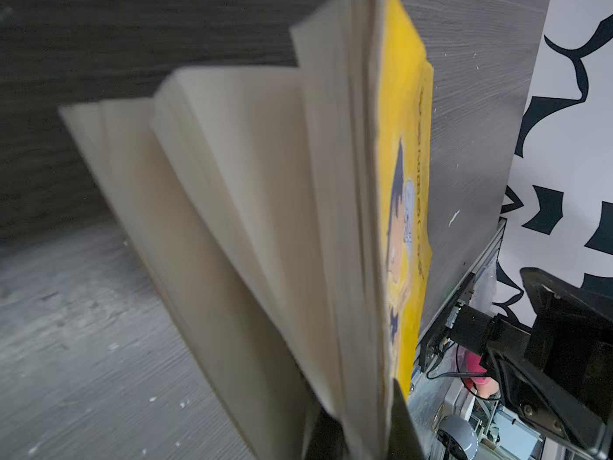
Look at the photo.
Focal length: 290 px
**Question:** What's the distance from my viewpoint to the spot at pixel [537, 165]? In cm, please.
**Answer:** About 54.0 cm from the camera.

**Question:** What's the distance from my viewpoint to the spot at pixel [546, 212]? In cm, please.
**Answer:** About 55.7 cm from the camera.

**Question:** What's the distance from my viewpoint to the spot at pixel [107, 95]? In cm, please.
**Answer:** About 10.2 cm from the camera.

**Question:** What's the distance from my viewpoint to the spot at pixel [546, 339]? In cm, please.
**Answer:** About 21.2 cm from the camera.

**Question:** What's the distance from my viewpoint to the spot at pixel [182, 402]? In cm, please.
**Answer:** About 15.6 cm from the camera.

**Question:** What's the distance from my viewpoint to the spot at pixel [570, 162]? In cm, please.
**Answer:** About 49.4 cm from the camera.

